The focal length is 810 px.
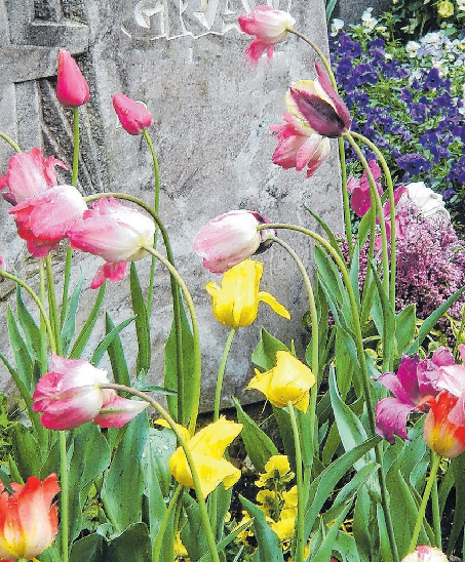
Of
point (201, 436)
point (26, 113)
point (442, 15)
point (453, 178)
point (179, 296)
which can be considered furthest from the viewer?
point (442, 15)

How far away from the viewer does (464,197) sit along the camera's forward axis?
2901 millimetres

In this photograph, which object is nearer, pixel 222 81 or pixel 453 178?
pixel 222 81

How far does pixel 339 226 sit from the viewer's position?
6.88 feet

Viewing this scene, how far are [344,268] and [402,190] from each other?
2.38 ft

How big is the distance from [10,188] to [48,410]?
429mm

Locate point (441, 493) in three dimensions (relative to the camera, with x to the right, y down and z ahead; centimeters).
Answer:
(38, 39, 149)

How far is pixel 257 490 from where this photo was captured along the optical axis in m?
1.79

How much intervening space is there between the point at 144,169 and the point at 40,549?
45.8 inches

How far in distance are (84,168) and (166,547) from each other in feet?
2.95

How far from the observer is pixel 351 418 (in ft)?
4.07

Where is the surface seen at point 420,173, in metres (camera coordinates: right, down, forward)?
(0.68, -0.39, 2.95)

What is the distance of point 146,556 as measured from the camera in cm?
113

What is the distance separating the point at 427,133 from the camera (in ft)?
9.29

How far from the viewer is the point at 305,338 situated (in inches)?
82.1

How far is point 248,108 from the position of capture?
187cm

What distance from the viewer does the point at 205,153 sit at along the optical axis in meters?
1.83

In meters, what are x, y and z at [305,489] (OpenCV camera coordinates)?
(0.11, 0.31, 1.21)

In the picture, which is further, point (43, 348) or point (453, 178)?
point (453, 178)

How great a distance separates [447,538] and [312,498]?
0.64m

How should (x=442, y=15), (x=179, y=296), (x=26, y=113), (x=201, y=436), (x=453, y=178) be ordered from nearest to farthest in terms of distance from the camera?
(x=201, y=436)
(x=179, y=296)
(x=26, y=113)
(x=453, y=178)
(x=442, y=15)

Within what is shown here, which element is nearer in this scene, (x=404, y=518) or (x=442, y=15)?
(x=404, y=518)

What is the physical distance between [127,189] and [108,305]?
259mm
